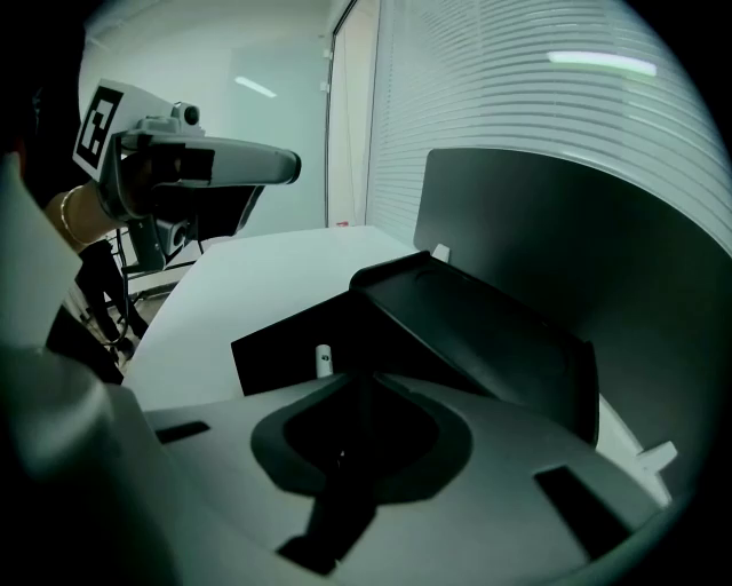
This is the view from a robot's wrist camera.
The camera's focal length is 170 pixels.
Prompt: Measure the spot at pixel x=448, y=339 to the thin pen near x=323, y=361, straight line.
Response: Best guess: 11.4 centimeters.

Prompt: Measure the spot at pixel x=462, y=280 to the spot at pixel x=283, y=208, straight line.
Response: Best guess: 168.4 centimeters.

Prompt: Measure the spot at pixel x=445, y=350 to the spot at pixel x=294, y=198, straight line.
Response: Best guess: 170.9 centimeters.

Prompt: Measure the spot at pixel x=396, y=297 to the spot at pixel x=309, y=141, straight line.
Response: Best guess: 166.0 centimeters.

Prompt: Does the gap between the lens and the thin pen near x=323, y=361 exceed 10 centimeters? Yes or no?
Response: yes

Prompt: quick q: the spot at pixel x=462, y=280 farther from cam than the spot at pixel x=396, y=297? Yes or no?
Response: yes

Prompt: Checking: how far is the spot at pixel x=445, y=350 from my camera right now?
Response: It's roughly 11.7 centimeters from the lens.

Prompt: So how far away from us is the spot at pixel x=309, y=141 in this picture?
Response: 114.4 centimeters.

